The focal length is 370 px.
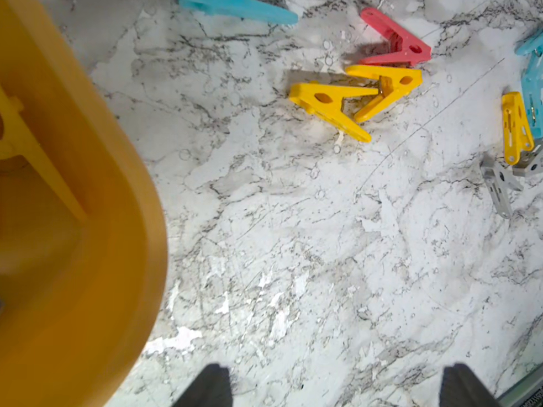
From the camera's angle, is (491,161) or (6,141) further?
(491,161)

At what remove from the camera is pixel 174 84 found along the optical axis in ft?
0.533

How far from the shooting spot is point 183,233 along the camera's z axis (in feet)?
0.575

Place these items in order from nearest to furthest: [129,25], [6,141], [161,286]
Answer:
[161,286]
[6,141]
[129,25]

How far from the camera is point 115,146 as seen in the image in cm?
9.8

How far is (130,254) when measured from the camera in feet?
0.391

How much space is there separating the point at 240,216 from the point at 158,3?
3.69 inches

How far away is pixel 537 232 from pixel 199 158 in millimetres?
331

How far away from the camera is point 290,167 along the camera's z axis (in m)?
0.194

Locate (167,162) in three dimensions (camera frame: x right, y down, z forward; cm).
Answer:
(-4.3, -1.7, 16.7)

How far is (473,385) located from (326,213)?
0.441 ft

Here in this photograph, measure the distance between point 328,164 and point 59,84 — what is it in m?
0.138

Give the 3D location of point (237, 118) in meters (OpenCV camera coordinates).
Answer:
(-0.015, -0.038, 0.177)

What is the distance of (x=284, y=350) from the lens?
0.211 meters

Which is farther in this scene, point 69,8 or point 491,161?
point 491,161

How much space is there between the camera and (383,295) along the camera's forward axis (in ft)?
0.787

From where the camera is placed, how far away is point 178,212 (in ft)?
0.566
